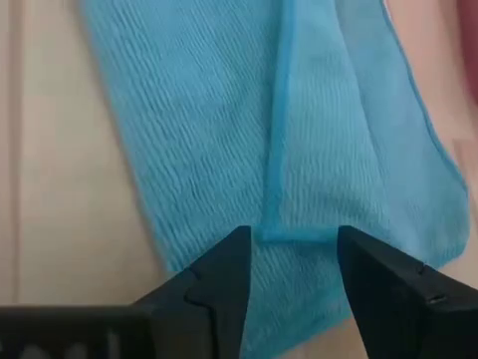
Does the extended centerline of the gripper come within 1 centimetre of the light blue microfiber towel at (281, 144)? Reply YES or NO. NO
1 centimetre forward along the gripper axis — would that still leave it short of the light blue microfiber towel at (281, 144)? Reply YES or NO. YES
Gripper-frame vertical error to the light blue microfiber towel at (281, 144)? 2.4 cm up
